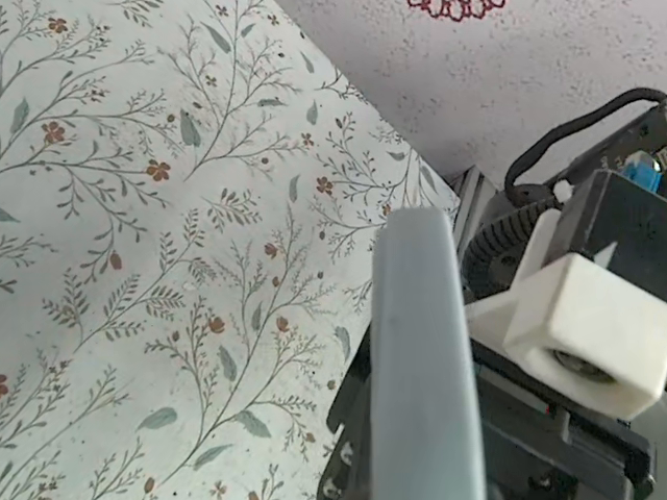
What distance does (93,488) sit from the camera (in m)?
0.425

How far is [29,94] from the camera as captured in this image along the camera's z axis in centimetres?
49.2

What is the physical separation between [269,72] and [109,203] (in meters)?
0.216

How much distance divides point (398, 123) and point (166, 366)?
442 millimetres

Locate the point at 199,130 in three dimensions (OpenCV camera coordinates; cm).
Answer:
(-10.4, -9.2, 56.9)

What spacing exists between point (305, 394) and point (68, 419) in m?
0.163

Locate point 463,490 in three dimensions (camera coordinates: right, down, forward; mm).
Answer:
(13, 22, 72)

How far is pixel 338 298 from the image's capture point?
0.590 m

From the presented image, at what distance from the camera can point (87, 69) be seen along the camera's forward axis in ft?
1.732

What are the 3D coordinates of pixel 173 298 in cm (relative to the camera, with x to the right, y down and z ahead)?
(-10.3, 2.6, 49.6)

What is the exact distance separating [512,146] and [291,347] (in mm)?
385

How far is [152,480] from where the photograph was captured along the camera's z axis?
0.445m

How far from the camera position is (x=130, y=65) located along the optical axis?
0.553 metres

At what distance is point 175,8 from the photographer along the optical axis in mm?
608

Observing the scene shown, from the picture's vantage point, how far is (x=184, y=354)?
488 millimetres

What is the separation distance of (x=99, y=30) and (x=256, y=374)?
27.1cm

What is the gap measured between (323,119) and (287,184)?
98mm

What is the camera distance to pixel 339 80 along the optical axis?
71.3 centimetres
